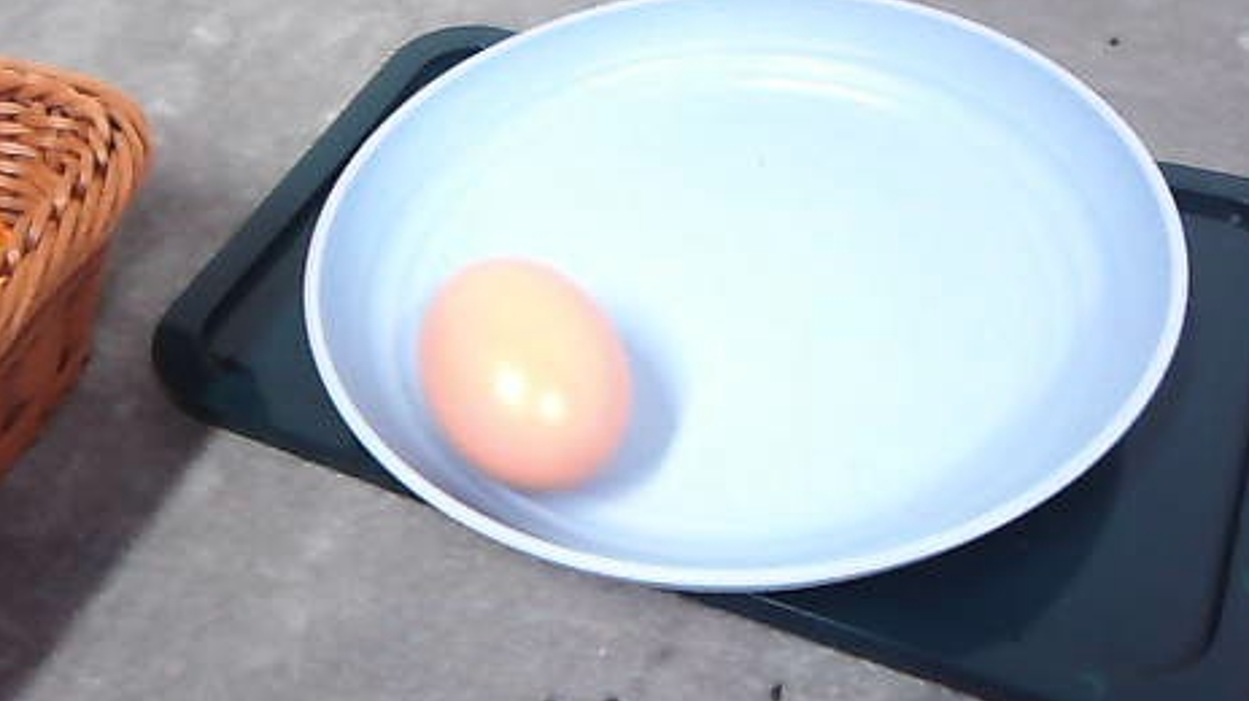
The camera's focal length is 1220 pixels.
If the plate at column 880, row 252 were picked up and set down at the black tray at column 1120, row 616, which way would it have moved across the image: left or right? Right
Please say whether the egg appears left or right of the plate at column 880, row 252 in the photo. Left
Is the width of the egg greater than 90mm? No
